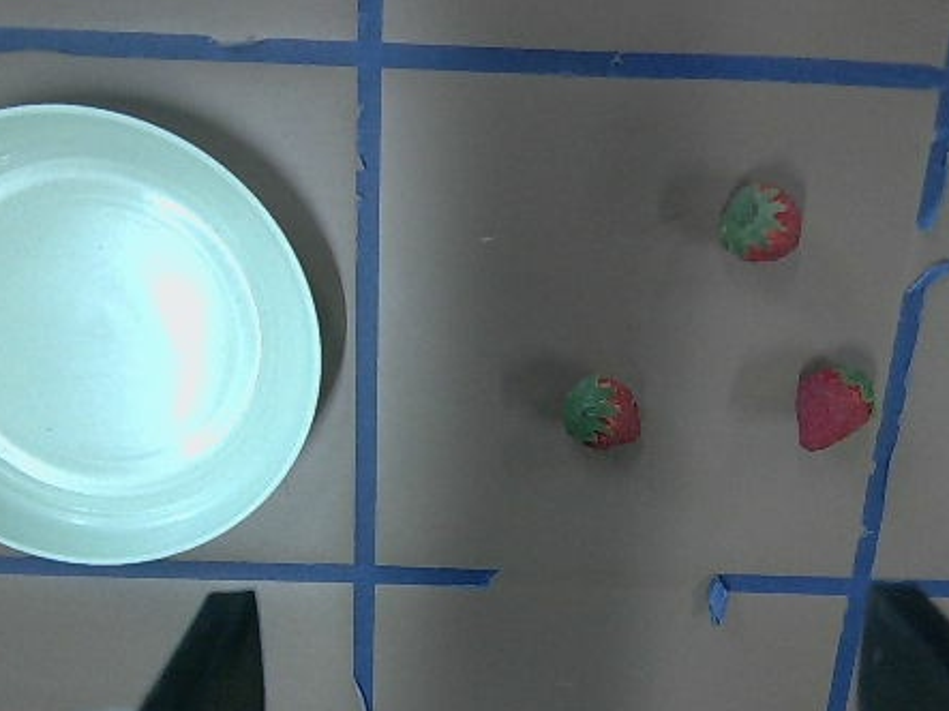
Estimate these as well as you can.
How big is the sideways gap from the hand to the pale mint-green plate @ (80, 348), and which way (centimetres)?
19.3 centimetres left to line up with the pale mint-green plate @ (80, 348).
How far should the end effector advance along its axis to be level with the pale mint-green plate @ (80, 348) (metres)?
About 0.273 metres.
